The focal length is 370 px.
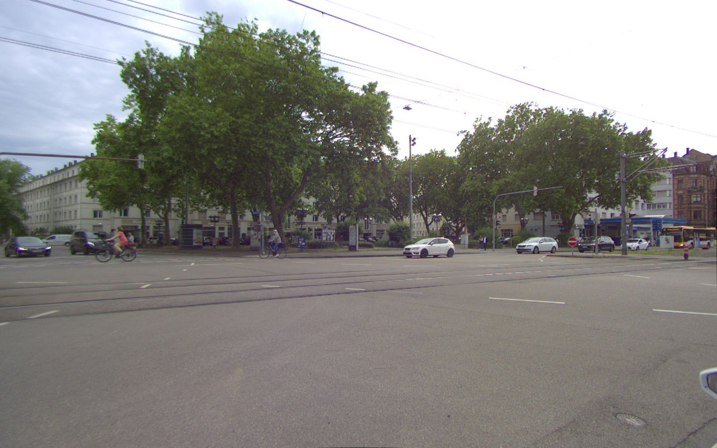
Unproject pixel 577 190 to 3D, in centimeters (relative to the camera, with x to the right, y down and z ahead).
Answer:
(3353, -536, 5700)

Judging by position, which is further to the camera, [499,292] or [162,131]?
[162,131]

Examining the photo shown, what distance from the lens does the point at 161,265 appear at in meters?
15.3

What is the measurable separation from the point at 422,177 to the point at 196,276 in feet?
222

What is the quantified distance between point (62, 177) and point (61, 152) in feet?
253

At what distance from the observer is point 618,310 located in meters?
6.72

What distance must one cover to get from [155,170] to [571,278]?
137 ft

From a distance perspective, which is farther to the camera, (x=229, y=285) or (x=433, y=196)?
(x=433, y=196)

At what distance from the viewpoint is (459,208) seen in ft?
235

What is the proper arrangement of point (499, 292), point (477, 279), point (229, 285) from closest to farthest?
1. point (499, 292)
2. point (229, 285)
3. point (477, 279)

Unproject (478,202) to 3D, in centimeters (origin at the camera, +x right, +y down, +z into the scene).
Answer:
(1999, -401, 6243)

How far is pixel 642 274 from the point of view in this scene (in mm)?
12121

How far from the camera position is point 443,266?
581 inches

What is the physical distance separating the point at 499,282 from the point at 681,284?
493 centimetres

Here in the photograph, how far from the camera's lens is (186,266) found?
15.0 metres

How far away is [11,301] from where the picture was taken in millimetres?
7182

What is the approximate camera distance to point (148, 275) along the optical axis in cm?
1132

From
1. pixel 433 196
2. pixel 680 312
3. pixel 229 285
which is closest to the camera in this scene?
pixel 680 312

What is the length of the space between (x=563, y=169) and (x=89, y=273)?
178 ft

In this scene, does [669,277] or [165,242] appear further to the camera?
[165,242]

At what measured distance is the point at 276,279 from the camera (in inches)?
404

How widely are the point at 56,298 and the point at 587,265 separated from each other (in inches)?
684

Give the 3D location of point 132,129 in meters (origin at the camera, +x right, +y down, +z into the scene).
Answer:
(-21.57, -8.82, 34.66)
